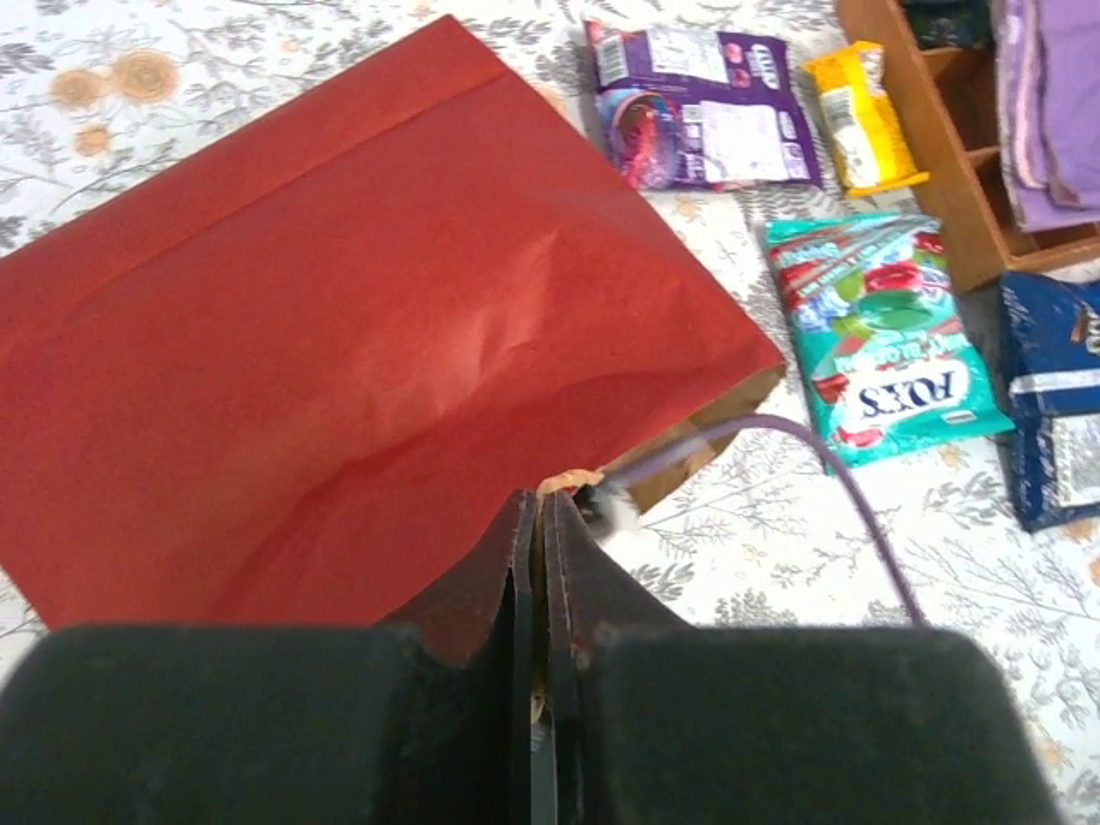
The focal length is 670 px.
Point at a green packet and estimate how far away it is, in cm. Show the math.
Position in the image: (896, 377)
Endpoints: (857, 217), (920, 449)
Apparent span = sqrt((920 - 857)^2 + (449 - 217)^2) = 240 px
True span ≈ 17.1 cm
Distance = focal length * true span / apparent span = 670 * 17.1 / 240 = 47.7 cm
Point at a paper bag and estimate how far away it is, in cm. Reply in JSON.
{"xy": [287, 368], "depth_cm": 25.1}
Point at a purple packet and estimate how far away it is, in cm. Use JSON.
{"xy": [700, 112], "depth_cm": 46.6}
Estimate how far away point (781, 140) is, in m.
0.479
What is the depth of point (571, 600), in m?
0.087
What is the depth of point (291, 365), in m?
0.251
